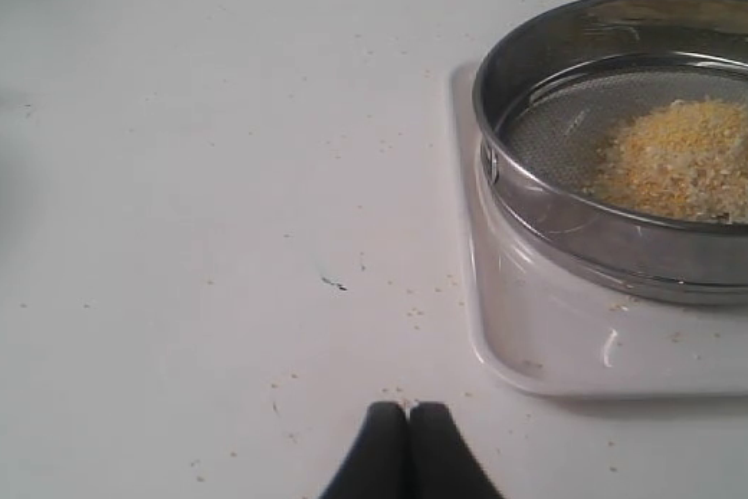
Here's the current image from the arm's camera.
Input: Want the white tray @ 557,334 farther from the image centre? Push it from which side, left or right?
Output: left
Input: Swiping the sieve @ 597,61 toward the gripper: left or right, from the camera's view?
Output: left
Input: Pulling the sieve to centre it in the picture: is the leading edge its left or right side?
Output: left
